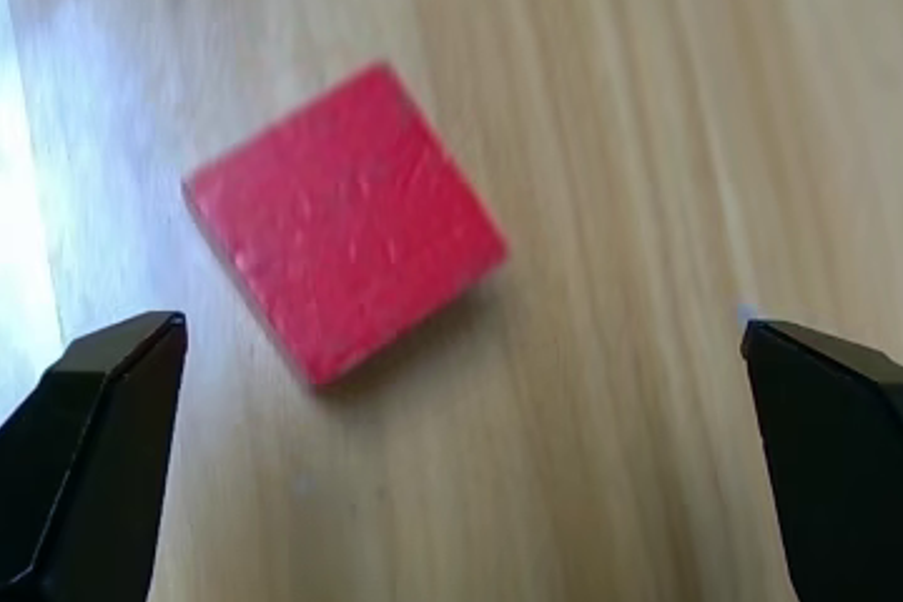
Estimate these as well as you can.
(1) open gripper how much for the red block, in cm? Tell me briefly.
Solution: About 3.9 cm, judging by the image.
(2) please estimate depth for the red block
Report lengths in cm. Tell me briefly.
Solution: Roughly 16.0 cm from the viewpoint.
